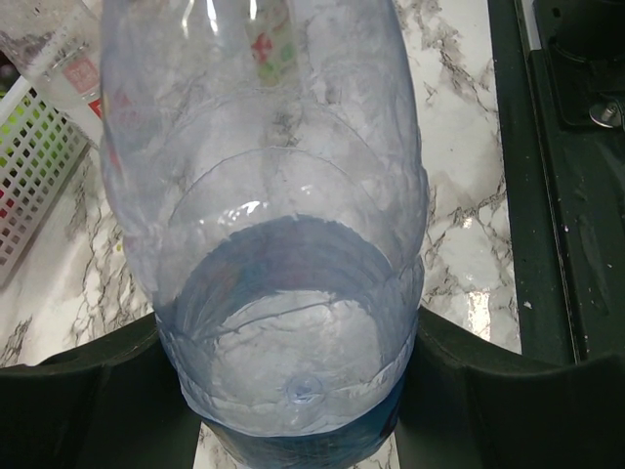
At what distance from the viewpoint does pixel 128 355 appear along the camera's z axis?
78mm

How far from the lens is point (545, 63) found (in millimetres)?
368

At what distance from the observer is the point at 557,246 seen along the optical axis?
28.4 cm

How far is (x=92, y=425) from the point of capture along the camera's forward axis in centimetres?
6.3

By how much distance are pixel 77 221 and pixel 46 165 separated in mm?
57

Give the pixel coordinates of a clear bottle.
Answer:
(264, 195)

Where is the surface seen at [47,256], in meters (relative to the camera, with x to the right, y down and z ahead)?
(-0.244, 0.016, 0.344)

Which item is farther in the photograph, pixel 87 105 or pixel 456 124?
pixel 456 124

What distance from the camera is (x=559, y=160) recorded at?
1.031 feet

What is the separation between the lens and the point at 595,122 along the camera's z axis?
319 millimetres

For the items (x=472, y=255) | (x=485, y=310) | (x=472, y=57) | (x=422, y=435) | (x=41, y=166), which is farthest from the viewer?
(x=472, y=57)

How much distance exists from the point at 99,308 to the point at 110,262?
42 mm

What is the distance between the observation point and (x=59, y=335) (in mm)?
303

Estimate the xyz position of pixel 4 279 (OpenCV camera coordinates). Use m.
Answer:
(-0.270, 0.035, 0.328)

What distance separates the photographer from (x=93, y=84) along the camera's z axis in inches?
10.48

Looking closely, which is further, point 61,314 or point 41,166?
point 41,166

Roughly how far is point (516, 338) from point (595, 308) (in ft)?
0.193
